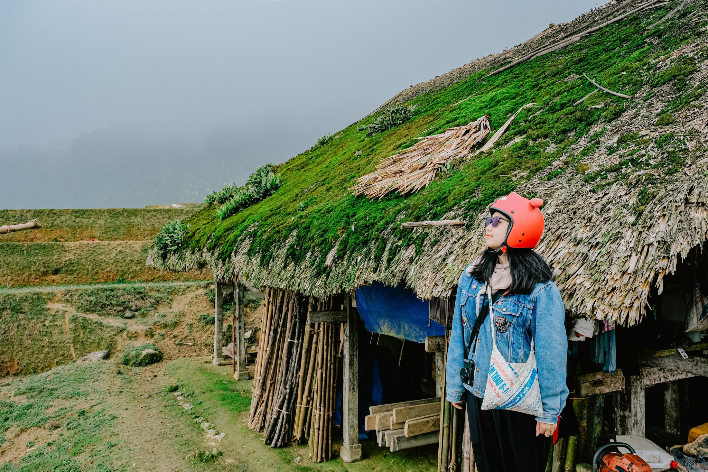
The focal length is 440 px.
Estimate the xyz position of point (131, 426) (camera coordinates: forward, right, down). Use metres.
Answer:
(6.80, -3.46, 2.96)

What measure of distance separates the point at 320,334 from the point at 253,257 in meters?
1.36

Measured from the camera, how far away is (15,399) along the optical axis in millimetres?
8766

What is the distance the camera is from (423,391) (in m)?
6.42

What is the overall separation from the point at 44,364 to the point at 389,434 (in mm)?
12588

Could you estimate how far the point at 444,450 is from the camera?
10.5 ft

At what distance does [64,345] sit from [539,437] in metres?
14.7

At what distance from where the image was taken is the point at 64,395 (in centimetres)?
845

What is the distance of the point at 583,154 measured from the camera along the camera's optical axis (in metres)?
3.15

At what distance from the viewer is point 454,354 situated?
2.32m

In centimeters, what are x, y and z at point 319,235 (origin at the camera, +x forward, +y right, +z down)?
(479, -38, 0)

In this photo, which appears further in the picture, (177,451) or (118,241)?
(118,241)

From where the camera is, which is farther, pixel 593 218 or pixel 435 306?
pixel 435 306

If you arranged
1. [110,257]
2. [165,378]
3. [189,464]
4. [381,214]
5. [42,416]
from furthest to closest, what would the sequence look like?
[110,257]
[165,378]
[42,416]
[189,464]
[381,214]

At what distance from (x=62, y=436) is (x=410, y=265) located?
261 inches

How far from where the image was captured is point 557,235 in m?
2.54

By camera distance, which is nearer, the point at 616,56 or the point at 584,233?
the point at 584,233

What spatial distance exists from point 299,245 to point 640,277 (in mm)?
3625

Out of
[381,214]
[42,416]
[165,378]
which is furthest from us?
[165,378]

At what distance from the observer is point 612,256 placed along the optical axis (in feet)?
7.18

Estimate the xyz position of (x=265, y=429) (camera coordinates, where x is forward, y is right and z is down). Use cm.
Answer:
(581, -118, 256)

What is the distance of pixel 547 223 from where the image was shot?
2660mm

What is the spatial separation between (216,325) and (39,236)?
49.5 ft
